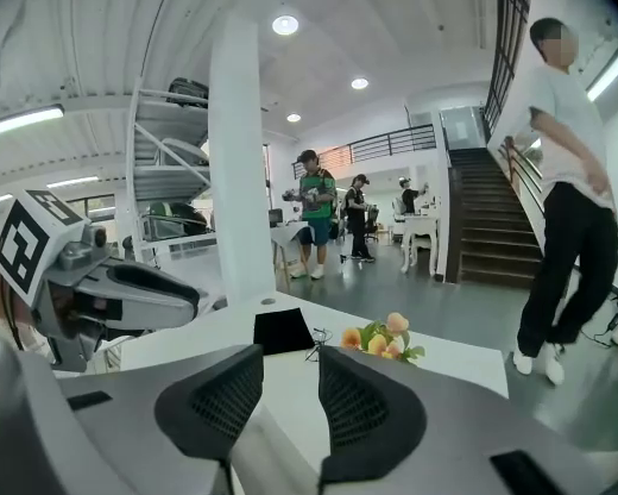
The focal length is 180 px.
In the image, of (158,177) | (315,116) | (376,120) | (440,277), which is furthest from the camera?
(315,116)

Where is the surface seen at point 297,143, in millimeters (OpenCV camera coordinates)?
(-424, -4510, 7273)

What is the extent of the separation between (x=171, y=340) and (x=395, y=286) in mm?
2111

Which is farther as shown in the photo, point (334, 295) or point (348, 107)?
point (348, 107)

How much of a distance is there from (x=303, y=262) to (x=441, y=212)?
1713mm

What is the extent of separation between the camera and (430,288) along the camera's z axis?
5.813 feet

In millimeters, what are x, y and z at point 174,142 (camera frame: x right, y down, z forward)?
(-830, -685, 876)

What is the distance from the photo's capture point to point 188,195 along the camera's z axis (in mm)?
1588

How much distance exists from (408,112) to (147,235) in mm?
7172

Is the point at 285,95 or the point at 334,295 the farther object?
the point at 285,95

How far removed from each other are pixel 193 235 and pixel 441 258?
242.5 cm

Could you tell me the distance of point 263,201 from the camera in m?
0.985

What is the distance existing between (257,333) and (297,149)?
26.928 feet

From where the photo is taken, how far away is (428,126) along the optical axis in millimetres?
4441

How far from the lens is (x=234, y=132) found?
840 mm

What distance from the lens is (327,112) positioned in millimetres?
5969

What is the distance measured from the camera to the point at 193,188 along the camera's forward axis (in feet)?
4.480

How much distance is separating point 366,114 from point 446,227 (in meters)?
5.857

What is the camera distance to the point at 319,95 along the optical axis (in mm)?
5324

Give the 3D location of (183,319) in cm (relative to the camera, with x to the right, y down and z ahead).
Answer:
(-11.3, 6.5, 13.3)

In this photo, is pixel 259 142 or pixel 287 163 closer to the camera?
pixel 259 142

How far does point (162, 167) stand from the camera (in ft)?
2.562

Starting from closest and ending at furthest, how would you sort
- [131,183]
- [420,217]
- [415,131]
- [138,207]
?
1. [131,183]
2. [138,207]
3. [420,217]
4. [415,131]
